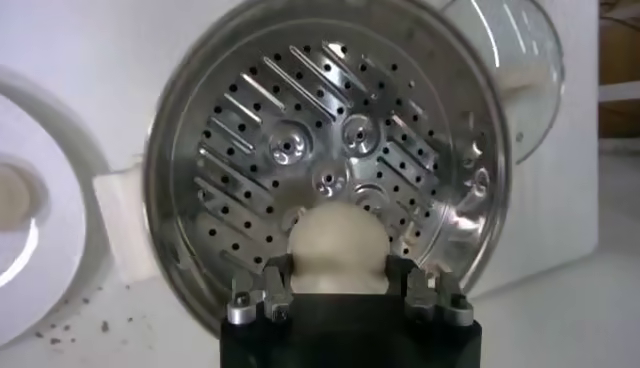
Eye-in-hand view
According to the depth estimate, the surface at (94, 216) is 15.5 in from the camera.
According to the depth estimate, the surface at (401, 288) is 8.2 in from the camera.
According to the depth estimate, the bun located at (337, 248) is 8.8 in from the camera.
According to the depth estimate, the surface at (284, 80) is 11.5 in from the camera.
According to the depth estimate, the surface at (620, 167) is 42.0 in from the camera.
